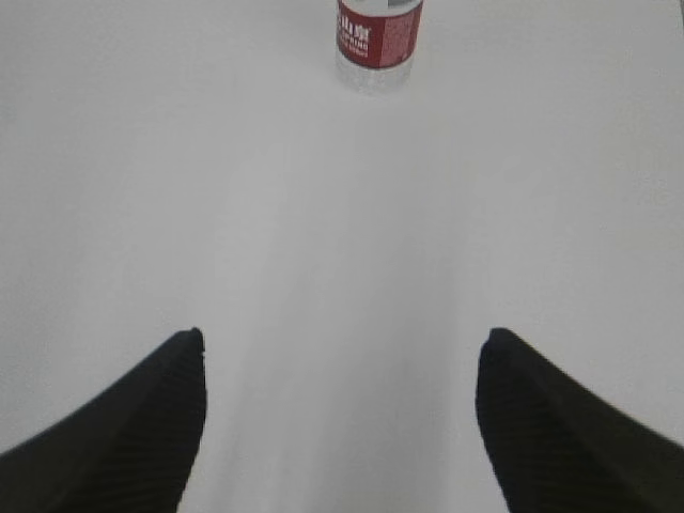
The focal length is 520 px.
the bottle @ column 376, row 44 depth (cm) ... 37.5
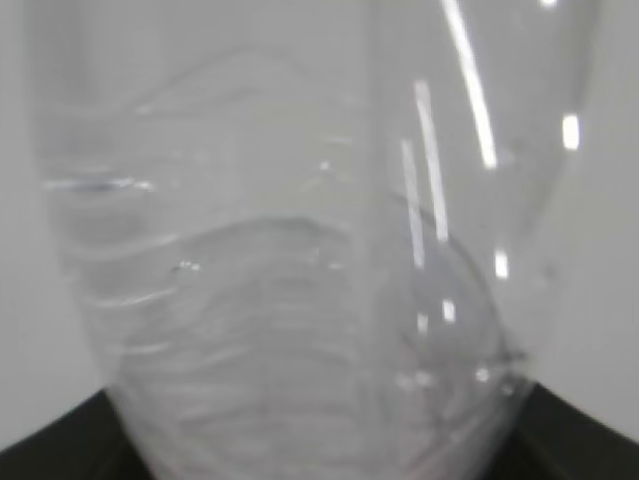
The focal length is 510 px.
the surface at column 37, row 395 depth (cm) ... 30.4
